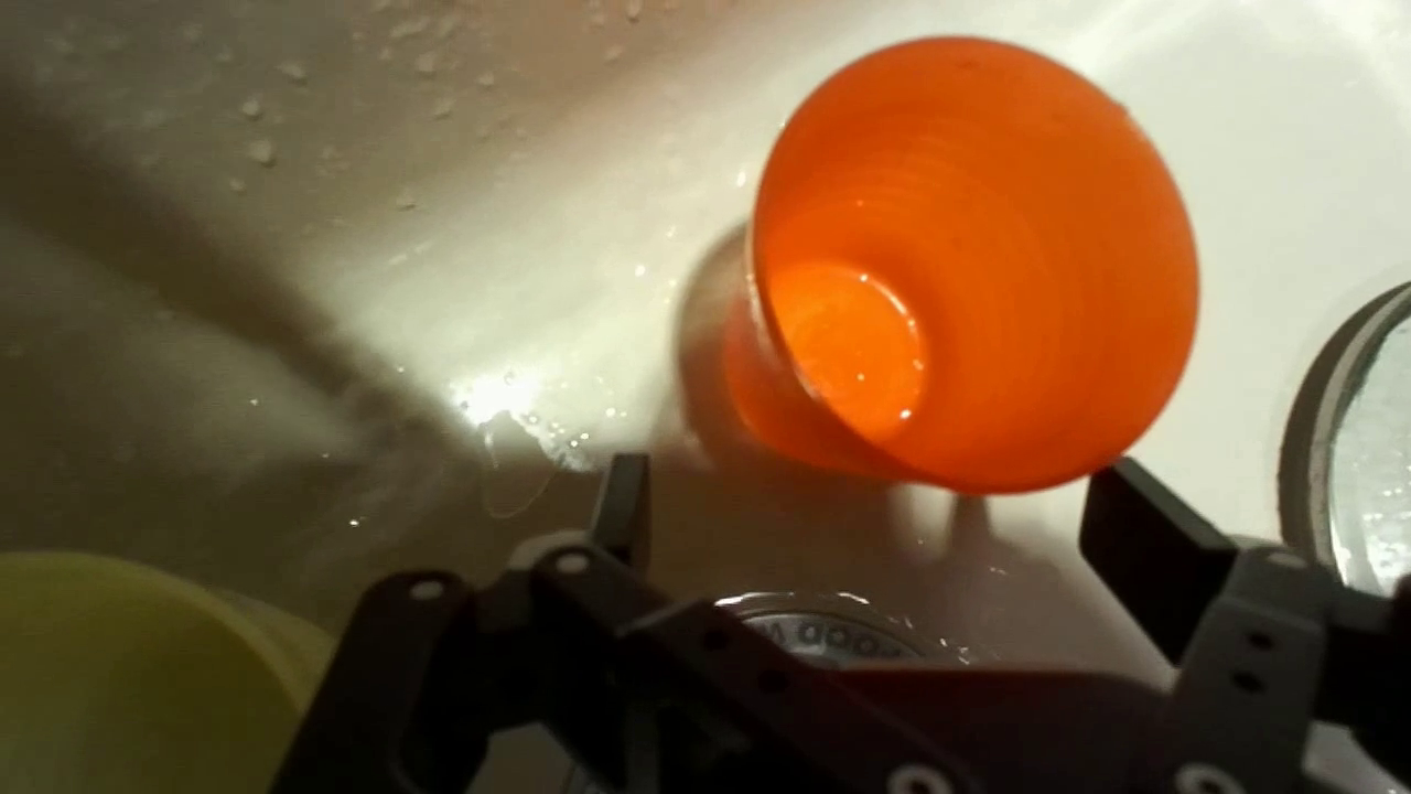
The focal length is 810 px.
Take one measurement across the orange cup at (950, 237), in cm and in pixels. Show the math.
Real size: about 7.8 cm
Edges: (805, 101), (1151, 425)
Apparent size = sqrt((1151 - 805)^2 + (425 - 101)^2) = 474 px
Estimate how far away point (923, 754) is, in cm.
7.3
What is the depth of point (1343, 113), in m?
0.248
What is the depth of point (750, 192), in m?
0.212
